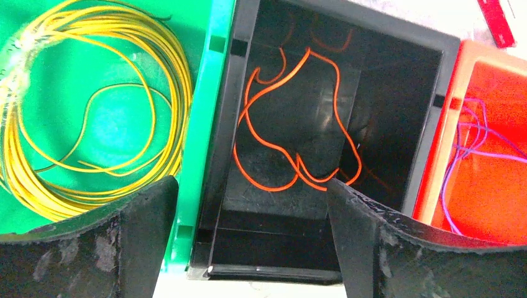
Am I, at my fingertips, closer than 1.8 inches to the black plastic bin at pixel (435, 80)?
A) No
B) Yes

A) No

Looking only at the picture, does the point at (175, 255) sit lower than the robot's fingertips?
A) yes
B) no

A) yes

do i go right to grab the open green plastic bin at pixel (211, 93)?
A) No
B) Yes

A) No

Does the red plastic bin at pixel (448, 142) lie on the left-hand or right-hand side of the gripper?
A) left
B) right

B) right

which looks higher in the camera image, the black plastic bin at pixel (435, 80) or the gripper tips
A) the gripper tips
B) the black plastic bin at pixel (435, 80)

B) the black plastic bin at pixel (435, 80)

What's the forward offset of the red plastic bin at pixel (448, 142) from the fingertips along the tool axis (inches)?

0.5 inches.

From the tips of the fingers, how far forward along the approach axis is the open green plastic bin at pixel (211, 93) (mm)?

8 millimetres.

